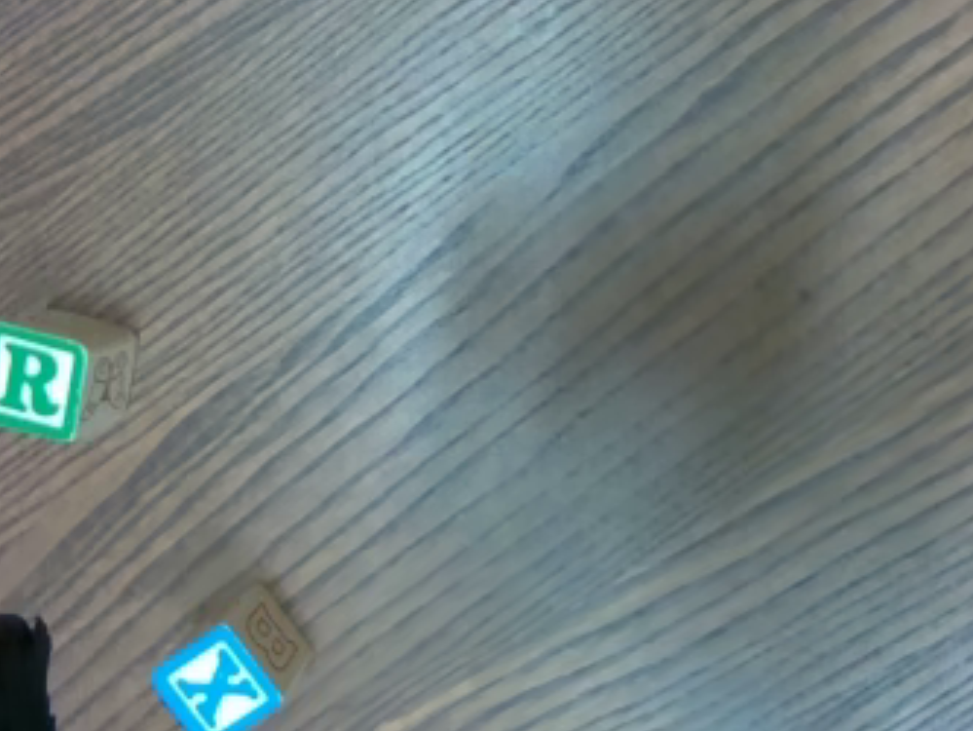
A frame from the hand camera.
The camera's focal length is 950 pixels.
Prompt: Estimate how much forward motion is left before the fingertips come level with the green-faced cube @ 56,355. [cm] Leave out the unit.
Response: 16.6

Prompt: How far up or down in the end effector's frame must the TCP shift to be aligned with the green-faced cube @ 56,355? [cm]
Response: 4.8 down

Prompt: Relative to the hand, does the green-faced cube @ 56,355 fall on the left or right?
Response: left

